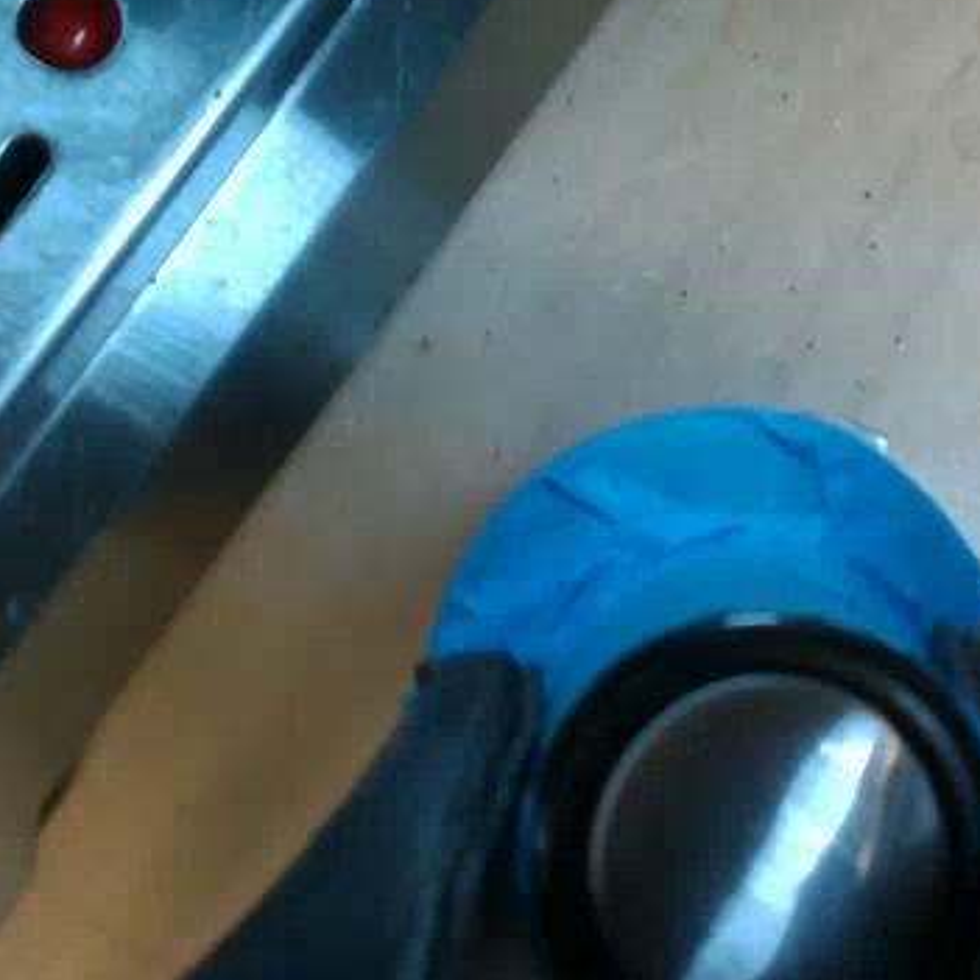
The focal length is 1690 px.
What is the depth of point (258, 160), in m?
0.18
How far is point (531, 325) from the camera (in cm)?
23.8
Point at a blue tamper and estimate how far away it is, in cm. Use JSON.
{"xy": [693, 526], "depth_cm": 13.1}
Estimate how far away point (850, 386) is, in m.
0.24
